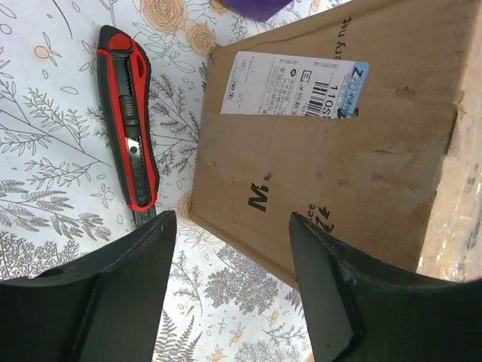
The overall length of the red-and-black utility knife works out to 15 cm.
Width-wise, the red-and-black utility knife comes in at 3 cm.
When the red-and-black utility knife and the cloth at (228,312) are compared by camera distance, the farther is the cloth.
